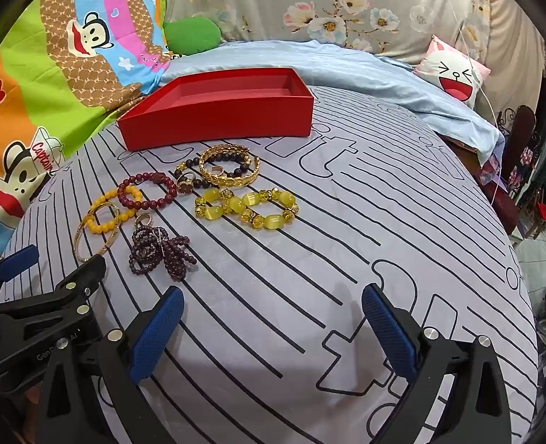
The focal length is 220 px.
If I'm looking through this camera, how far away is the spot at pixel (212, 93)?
approx. 38.7cm
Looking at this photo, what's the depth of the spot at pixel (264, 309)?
approx. 12.0cm
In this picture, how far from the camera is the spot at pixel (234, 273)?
approx. 13.5cm
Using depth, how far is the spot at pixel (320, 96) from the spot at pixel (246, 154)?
approx. 26.2cm
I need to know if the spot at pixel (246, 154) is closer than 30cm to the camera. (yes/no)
yes
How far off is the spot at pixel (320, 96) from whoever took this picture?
approx. 36.9cm
